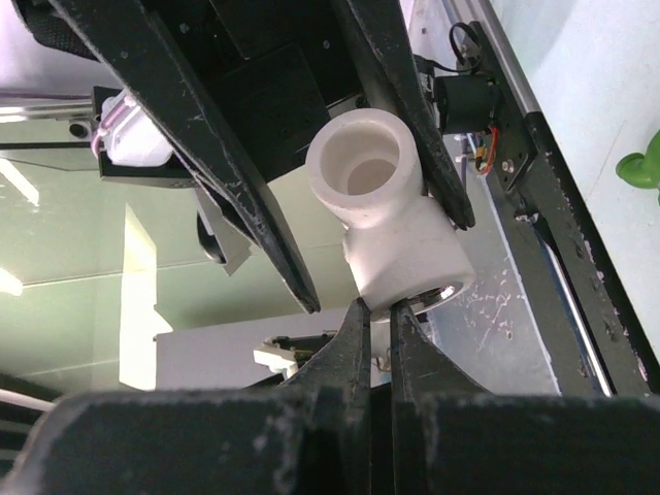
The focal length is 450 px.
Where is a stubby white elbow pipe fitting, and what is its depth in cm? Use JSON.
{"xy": [407, 260], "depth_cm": 13.0}
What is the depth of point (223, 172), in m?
0.14
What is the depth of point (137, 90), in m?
0.13
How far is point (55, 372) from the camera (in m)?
2.33
